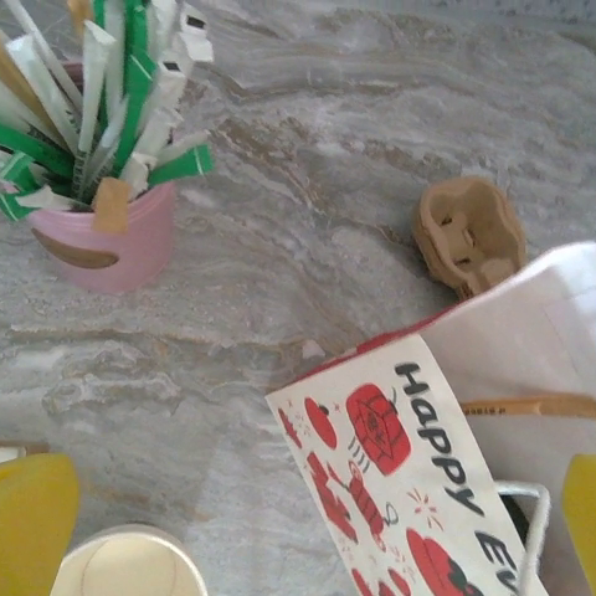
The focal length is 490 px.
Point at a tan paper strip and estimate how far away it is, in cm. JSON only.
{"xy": [114, 193], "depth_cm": 23.0}
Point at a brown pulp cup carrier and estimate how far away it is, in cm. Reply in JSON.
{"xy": [468, 230], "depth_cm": 51.3}
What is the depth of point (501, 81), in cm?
62.8
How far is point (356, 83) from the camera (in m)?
0.558
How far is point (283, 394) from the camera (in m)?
0.374
